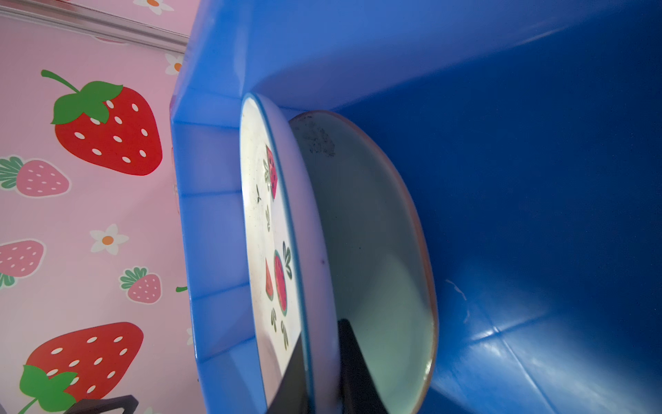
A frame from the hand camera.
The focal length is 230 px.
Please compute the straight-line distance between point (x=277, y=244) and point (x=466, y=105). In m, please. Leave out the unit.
0.126
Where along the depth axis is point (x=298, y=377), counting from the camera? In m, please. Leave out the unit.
0.065
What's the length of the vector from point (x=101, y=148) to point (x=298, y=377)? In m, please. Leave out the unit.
0.646
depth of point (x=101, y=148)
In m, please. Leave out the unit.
0.487
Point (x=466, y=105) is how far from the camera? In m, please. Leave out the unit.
0.099
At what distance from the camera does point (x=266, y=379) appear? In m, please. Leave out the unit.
0.206
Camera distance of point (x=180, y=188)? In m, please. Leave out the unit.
0.216
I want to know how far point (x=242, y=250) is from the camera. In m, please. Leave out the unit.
0.251
